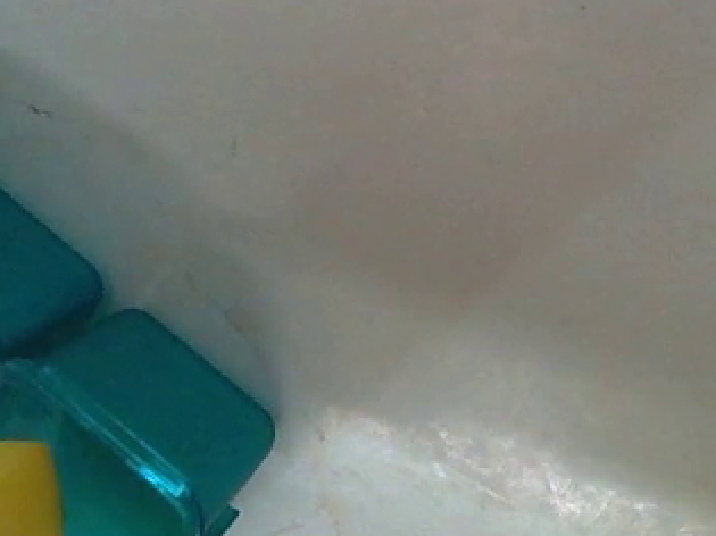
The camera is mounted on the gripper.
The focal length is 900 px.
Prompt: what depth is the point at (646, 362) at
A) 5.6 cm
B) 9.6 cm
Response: B

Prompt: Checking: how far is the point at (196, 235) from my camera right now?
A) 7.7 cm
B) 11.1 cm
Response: B

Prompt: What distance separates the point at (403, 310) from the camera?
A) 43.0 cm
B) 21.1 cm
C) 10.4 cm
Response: C

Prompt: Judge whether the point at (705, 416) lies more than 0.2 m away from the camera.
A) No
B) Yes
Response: A

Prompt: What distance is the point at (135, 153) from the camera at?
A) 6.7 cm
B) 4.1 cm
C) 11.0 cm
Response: C

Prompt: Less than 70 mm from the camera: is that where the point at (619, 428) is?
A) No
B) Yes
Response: A

